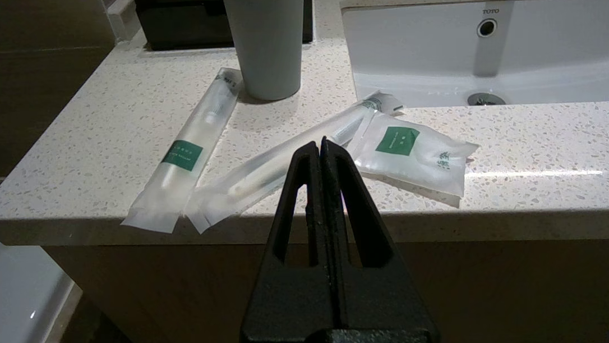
camera to the black box at pixel (183, 10) distance pls
[m] A rough figure will do. Answer: 0.43 m.
What is the true 3D distance from the small square sachet at pixel (413, 154) to the grey cup at pixel (265, 28)? [m] A rough figure will do. Answer: 0.16 m.
Can you estimate how far point (247, 76) is from the black box at pixel (183, 10)? [m] A rough figure will do. Answer: 0.15 m.
Give me the depth of point (107, 154). [m] A rough figure will do. Answer: 0.32 m.
What's the as-the-crow-flies distance from point (554, 233) to point (139, 306)? [m] A rough figure will do. Answer: 0.40 m.
Depth of the small square sachet at pixel (413, 154) from the viewer? [m] A rough figure will do. Answer: 0.28 m.
Which has more distance from the camera: point (247, 76) or point (554, 233)? Answer: Point (247, 76).
Is the grey cup at pixel (265, 28) nearer the camera than point (591, 7), or is it the reverse? Answer: The grey cup at pixel (265, 28).
